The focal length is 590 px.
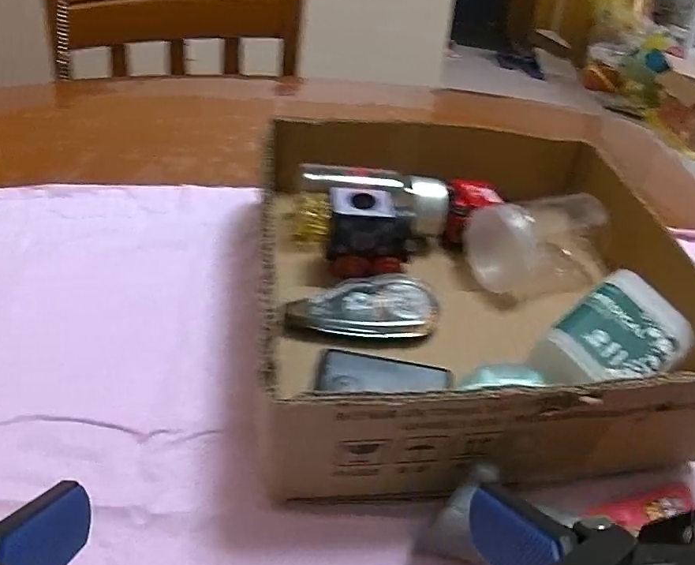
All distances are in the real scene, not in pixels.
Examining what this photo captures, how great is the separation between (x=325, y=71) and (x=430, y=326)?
1970 millimetres

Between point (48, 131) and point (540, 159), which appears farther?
point (48, 131)

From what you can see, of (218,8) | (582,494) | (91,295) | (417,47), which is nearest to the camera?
(582,494)

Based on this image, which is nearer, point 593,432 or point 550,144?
point 593,432

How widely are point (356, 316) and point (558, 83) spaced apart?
11.109 ft

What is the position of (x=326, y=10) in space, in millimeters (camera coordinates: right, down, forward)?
(-54, -975, 1945)

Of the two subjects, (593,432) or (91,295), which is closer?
(593,432)

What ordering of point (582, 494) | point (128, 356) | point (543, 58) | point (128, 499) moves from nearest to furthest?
point (128, 499), point (582, 494), point (128, 356), point (543, 58)

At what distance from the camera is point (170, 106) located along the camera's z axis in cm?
55.0

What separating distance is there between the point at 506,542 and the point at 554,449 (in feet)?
0.47

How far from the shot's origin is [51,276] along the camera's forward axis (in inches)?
13.43

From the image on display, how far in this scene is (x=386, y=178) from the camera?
0.36 metres

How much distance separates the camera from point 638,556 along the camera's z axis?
0.274 ft

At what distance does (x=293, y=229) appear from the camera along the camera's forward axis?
1.259 ft

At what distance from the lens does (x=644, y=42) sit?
3.12m

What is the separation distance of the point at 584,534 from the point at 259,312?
264 mm

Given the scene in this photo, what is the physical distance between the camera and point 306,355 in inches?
11.77

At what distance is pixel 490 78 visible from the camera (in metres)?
3.02

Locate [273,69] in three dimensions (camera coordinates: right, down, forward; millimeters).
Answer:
(-259, -800, 2089)

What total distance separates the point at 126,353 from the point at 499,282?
0.22 metres

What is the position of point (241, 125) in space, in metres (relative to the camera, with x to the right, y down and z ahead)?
(-0.095, -0.148, 0.527)

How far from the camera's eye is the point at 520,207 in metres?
0.34

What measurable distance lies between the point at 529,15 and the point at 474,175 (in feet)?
11.94
